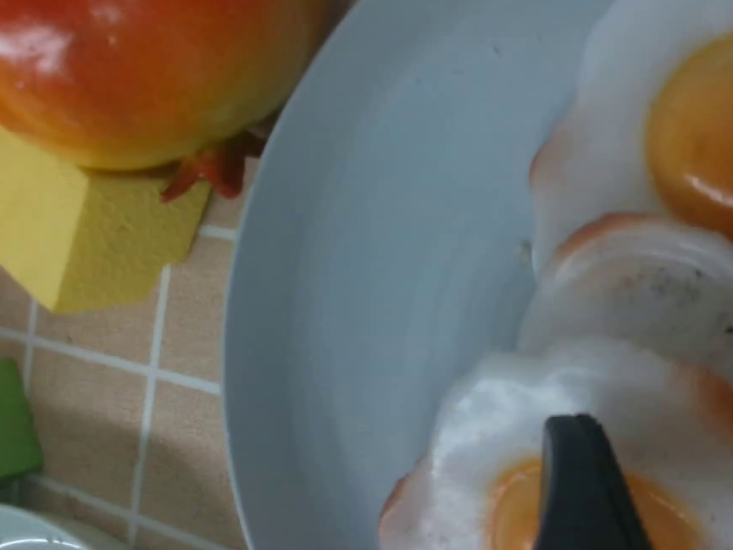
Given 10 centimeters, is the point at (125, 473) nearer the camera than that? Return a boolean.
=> false
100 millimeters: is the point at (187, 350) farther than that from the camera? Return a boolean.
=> true
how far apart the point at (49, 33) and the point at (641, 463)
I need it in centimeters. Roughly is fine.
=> Just about 12 centimeters.
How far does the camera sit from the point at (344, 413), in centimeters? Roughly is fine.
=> Roughly 17 centimeters from the viewpoint.
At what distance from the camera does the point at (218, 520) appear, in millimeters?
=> 197 millimeters, roughly.
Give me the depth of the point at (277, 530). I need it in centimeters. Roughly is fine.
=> Somewhere near 17 centimeters.
